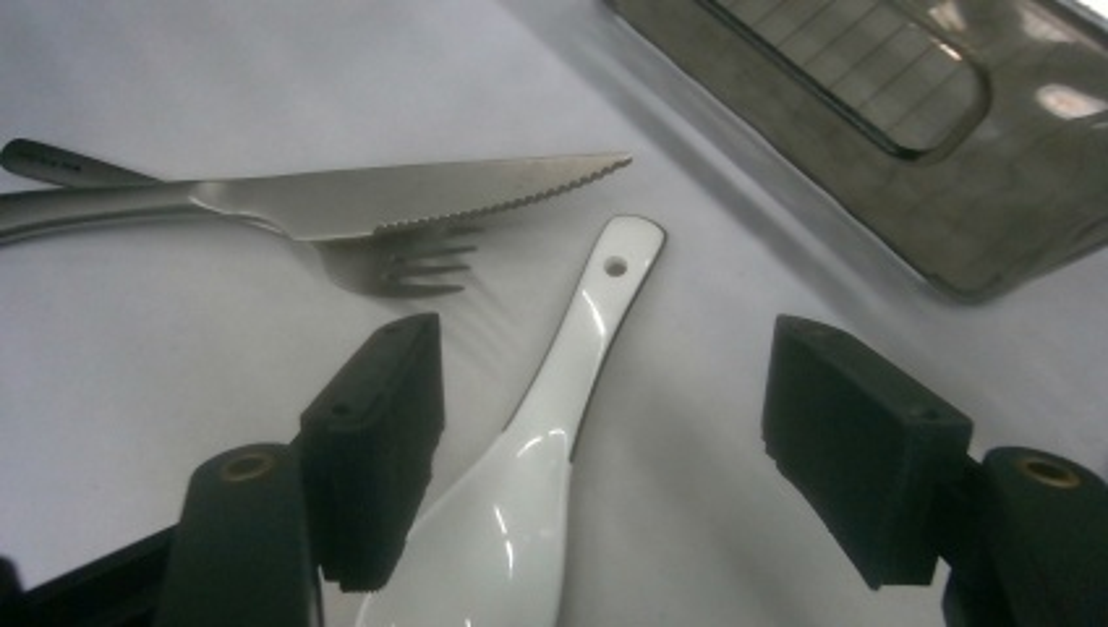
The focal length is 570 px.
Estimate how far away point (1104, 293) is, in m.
0.141
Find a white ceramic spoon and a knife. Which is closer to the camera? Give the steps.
White ceramic spoon: pixel (479, 568), depth ~ 13.2 cm
Knife: pixel (343, 202), depth ~ 15.9 cm
Comparison: 13.2 < 15.9
Closer: white ceramic spoon
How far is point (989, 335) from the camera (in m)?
0.142
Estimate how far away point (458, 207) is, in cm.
15.3
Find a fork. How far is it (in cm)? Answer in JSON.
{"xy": [374, 265], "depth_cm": 16.8}
